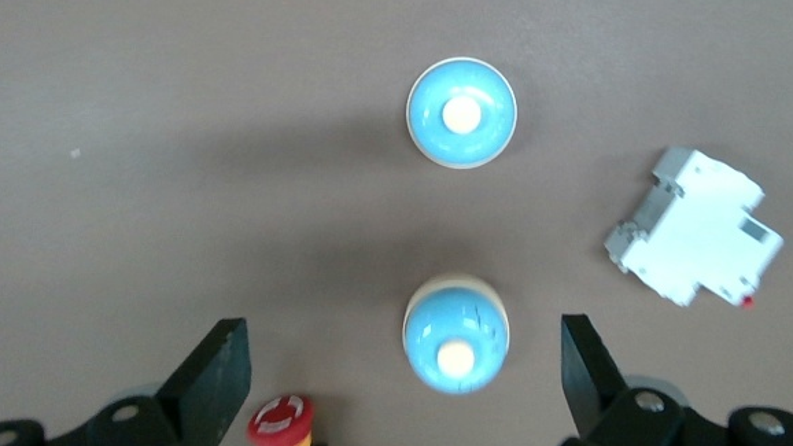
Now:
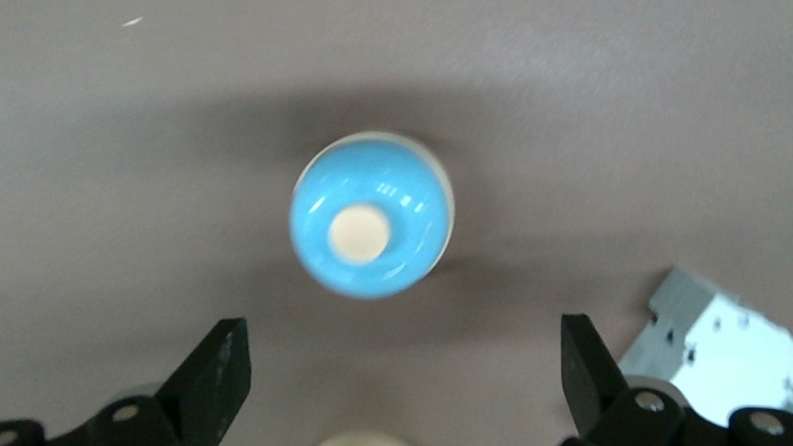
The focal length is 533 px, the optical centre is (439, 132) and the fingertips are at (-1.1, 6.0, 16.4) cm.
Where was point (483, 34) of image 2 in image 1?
out of view
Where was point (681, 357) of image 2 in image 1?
[674, 194]
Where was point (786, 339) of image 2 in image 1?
[744, 177]
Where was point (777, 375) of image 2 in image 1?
[738, 203]
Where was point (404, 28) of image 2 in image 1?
out of view
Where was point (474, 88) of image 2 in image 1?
[525, 27]
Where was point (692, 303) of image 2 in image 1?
[681, 161]
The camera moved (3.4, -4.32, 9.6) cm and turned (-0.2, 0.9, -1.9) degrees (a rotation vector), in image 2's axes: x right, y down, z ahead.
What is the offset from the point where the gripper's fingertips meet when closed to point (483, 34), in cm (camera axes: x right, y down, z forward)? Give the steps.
Match in image 1: out of view, so can't triangulate
Estimated depth ~ 21.1 cm
Right of the camera = (x - centre x) * depth / focal length = (483 - 439) * 21.1 / 533 = 1.7 cm
Down from the camera = (y - centre y) * depth / focal length = (34 - 132) * 21.1 / 533 = -3.9 cm
Offset = (right, down, depth) - fingertips = (1.7, -3.9, 21.1) - (-1.1, 6.0, 16.4) = (2.8, -9.9, 4.7) cm
Would the fingertips close on that exact spot? no
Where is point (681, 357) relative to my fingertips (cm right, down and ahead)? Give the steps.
Match in image 1: (674, 194)
Lens distortion: small
With the camera's turn undone = (674, 194) rotated by (0.2, -0.9, 1.9) degrees = (662, 199)
Disparity in y = 199 - 357 = -158 px
Pixels from centre = 199 - 132 = 67 px
Depth = (focal length * move down - pixels from centre * move ahead) / disparity = (533 * (-4.32) - 67 * 9.6) / (-158) = (-2302.56 - 643.2) / (-158) = -2945.76 / (-158) = 18.6 cm
Right of the camera = (x - centre x) * depth / focal length = (681 - 439) * 18.6 / 533 = 8.4 cm
Down from the camera = (y - centre y) * depth / focal length = (357 - 132) * 18.6 / 533 = 7.9 cm
Offset = (right, down, depth) - fingertips = (8.4, 7.9, 18.6) - (-1.1, 6.0, 16.4) = (9.5, 1.9, 2.2) cm
Would the fingertips close on that exact spot? no
